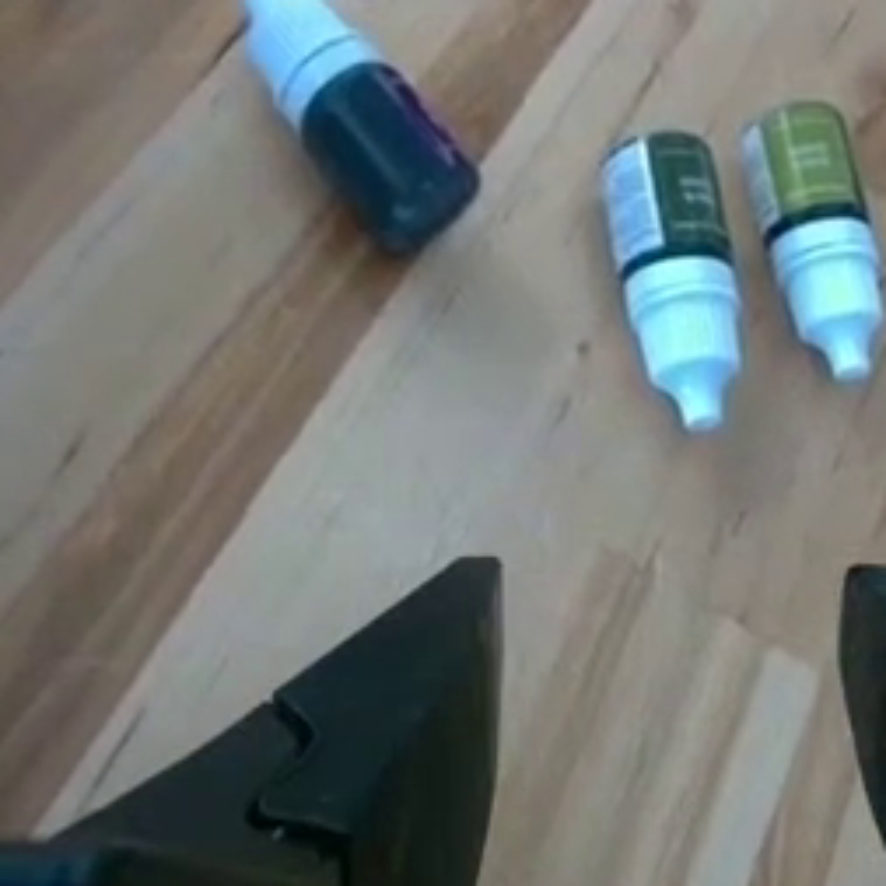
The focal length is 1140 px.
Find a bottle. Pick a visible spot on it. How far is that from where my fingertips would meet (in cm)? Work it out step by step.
Where the fingertips would meet: pixel (696, 621), depth ≈ 11.0 cm
Bottle: pixel (397, 169), depth ≈ 17.4 cm
Forward = object depth - fingertip depth = 17.4 - 11.0 = 6.4 cm
Right of the fingertips ≈ -4.0 cm
Down from the fingertips ≈ -5.8 cm
Straight-line distance = sqrt(forward^2 + right^2 + down^2) = sqrt(6.4^2 + (-4.0)^2 + (-5.8)^2) = 9.5 cm
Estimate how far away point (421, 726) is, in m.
0.071
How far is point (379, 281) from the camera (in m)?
0.181
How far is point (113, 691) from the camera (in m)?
0.146
